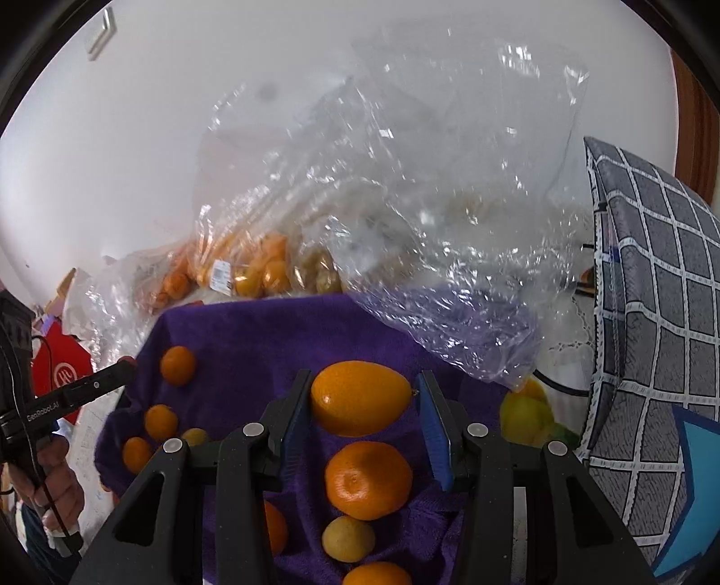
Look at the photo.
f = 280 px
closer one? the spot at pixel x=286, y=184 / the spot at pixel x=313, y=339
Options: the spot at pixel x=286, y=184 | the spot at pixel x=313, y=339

the spot at pixel x=313, y=339

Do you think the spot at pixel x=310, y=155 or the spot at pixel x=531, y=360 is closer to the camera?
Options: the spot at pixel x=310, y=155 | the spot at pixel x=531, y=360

the spot at pixel x=531, y=360

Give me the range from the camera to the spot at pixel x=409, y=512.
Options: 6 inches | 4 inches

4 inches

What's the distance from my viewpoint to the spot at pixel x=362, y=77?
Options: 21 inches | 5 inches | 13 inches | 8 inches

8 inches

